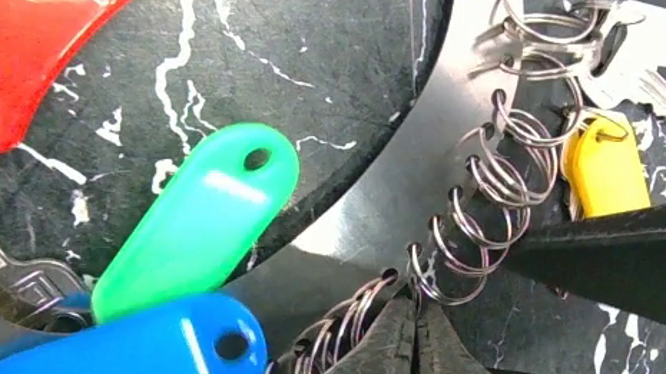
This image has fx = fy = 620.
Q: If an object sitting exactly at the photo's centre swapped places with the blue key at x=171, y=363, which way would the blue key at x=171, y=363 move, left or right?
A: right
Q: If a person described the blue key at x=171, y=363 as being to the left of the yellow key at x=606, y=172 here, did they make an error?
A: no
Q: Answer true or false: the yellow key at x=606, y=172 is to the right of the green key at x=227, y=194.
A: true
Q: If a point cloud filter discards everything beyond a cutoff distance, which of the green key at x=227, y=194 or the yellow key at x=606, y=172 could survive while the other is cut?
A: the green key
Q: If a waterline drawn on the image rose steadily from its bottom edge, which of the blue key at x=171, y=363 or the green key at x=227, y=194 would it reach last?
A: the green key
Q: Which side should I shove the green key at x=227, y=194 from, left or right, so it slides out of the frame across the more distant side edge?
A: left
